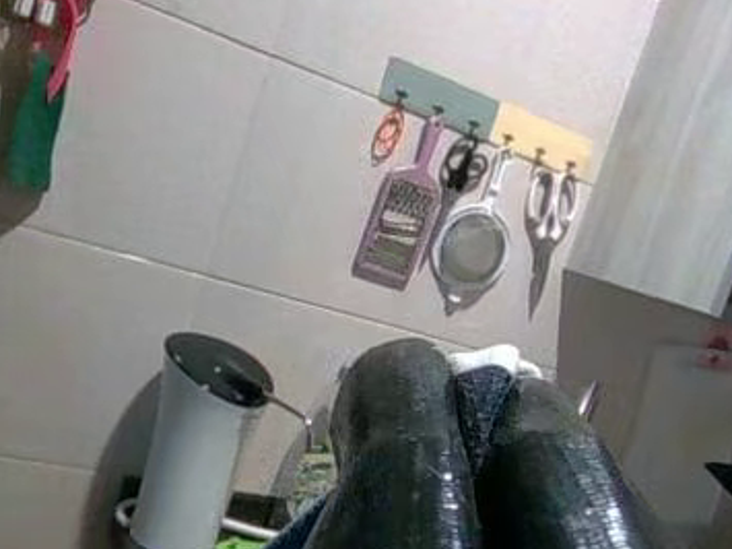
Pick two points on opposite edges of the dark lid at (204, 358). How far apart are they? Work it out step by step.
Physical size ≈ 13.4 cm
Opposite edges: (168, 336), (269, 397)
Apparent size = √((269 − 168)² + (397 − 336)²) = 118 px
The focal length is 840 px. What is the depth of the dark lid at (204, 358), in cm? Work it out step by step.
Depth = focal length × physical size / apparent size = 840 × 13.4 / 118 = 95.4 cm
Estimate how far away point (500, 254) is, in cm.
111.5
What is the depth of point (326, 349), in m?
1.060
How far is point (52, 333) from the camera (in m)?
0.929
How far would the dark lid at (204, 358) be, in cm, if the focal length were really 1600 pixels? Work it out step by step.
Depth = focal length × physical size / apparent size = 1600 × 13.4 / 118 = 181.7 cm
